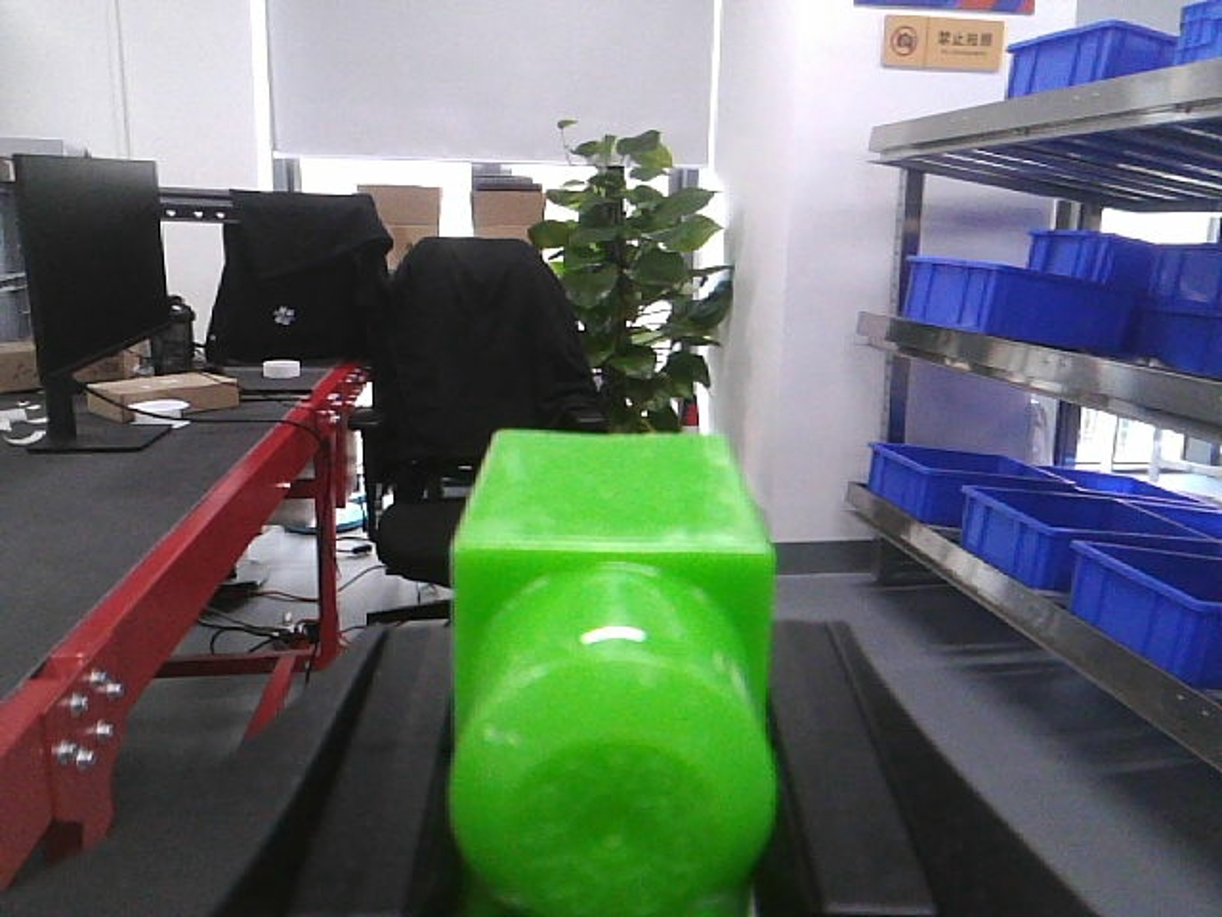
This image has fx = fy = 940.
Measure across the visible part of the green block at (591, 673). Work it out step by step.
True span ~ 2.9 cm
Opposite edges: (453, 673), (768, 673)
Span in pixels = 768 - 453 = 315 px
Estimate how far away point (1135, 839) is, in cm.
183.2
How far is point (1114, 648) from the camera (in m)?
1.836
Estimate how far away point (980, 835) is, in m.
0.077
